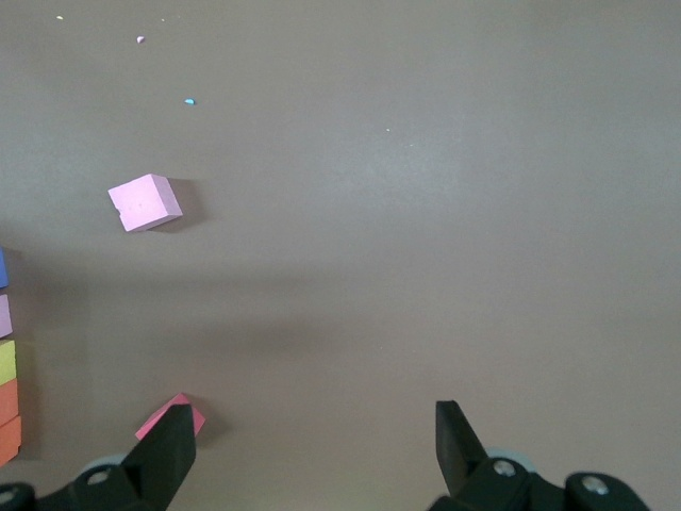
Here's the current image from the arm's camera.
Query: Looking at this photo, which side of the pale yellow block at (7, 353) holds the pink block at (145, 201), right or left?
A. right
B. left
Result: A
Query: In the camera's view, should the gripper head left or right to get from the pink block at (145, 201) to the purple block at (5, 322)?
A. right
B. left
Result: B
